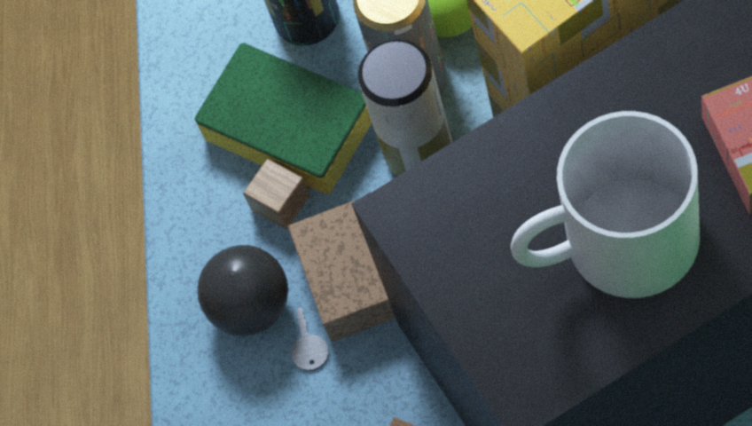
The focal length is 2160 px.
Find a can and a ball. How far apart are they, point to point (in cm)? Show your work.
Can: at (403, 103), depth ~ 151.3 cm
Ball: at (242, 290), depth ~ 154.6 cm
Gap across the image ~ 17.5 cm
Depth gap = 154.6 - 151.3 = 3.3 cm
Distance = sqrt(gap across the image**2 + depth gap**2) = sqrt(17.5**2 + 3.3**2) = 17.8 cm
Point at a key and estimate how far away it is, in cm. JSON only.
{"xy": [309, 348], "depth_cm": 158.6}
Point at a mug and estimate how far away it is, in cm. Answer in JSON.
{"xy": [622, 195], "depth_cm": 136.2}
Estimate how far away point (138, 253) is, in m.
2.69
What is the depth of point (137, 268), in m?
2.68
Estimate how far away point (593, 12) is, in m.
1.43
